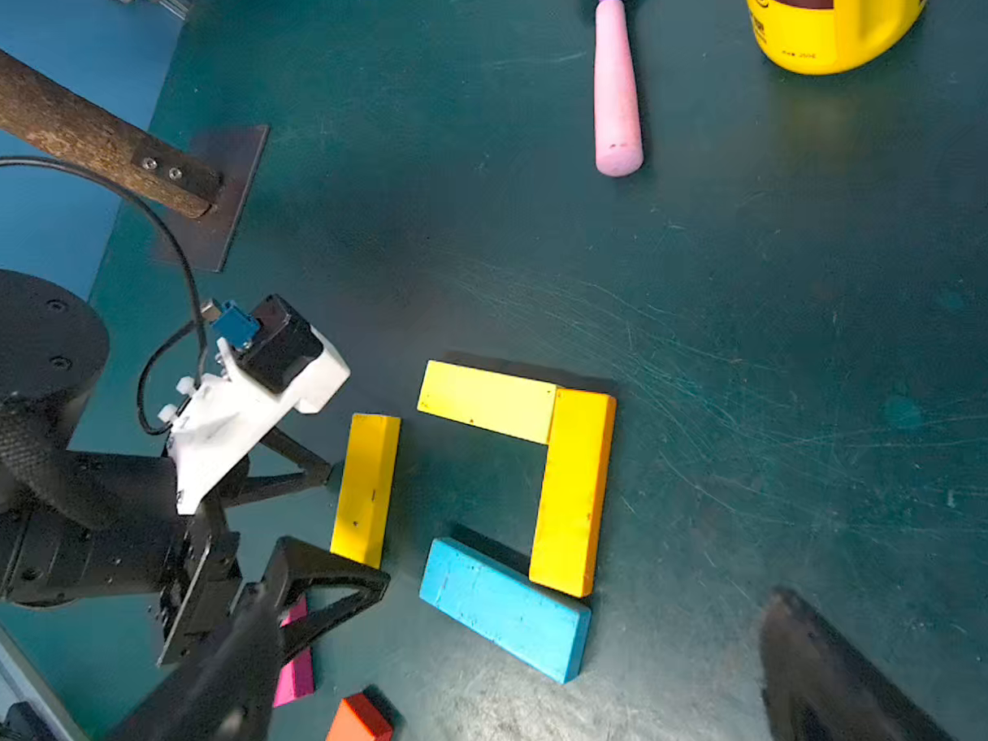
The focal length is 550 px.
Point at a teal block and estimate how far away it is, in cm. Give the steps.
Pixel: (526, 617)
Edges: (425, 570), (583, 649)
Apparent size = √((583 − 425)² + (649 − 570)²) = 177 px
True size ≈ 9.1 cm
Distance = focal length × true size / apparent size = 550 × 9.1 / 177 = 28.3 cm
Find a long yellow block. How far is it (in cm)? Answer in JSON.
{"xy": [504, 404], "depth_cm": 30.1}
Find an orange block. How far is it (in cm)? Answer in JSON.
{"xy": [358, 732], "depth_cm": 29.3}
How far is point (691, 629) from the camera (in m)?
0.237
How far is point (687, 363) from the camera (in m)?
0.268
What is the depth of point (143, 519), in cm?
24.1
